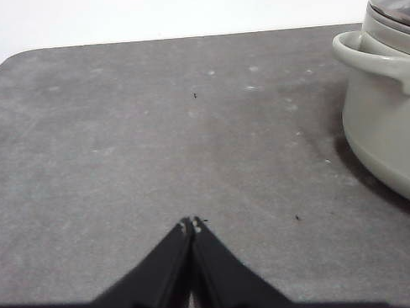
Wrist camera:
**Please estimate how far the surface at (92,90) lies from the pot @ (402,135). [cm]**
41cm

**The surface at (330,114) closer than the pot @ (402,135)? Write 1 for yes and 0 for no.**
0

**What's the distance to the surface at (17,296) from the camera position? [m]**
0.25m

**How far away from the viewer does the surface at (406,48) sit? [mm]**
256mm

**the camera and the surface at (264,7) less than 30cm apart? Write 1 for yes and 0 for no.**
0

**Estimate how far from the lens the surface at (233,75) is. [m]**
0.57m

